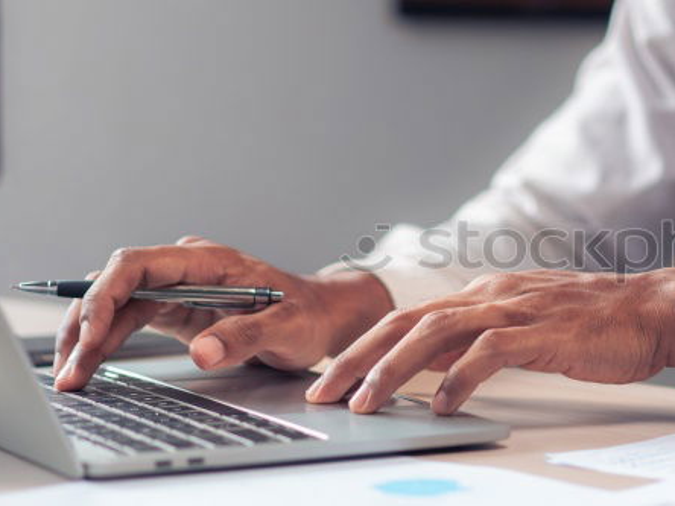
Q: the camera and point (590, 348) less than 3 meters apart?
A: Yes.
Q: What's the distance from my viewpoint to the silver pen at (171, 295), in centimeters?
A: 119.8 centimeters.
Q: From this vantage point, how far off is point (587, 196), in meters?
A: 1.644 meters.
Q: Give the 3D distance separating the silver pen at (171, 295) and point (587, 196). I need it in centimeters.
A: 50.5 centimeters.
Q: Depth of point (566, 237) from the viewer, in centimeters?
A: 163.8 centimeters.
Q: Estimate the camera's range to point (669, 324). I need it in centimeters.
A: 113.6 centimeters.
